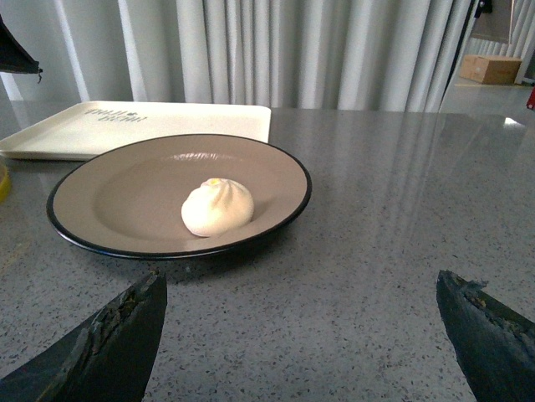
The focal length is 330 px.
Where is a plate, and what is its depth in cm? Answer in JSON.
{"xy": [115, 207], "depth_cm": 30.0}
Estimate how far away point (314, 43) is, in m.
0.658
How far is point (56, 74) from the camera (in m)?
0.740
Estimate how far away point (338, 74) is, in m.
0.711
